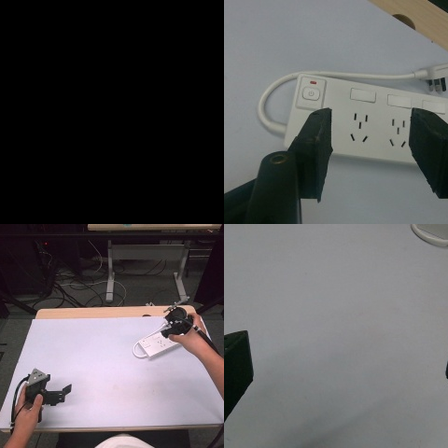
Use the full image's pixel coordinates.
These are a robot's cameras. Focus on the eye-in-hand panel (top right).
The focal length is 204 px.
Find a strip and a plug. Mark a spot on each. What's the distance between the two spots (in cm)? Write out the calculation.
Strip: pixel (339, 100), depth ≈ 22.7 cm
Plug: pixel (437, 78), depth ≈ 24.9 cm
Gap in the image plane ≈ 12.2 cm
Depth gap = 24.9 - 22.7 = 2.2 cm
Total distance = sqrt(gap in the image plane^2 + depth gap^2) = sqrt(12.2^2 + 2.2^2) = 12.4 cm
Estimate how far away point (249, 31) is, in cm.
26.0
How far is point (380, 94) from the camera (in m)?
0.237
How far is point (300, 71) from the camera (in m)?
0.255
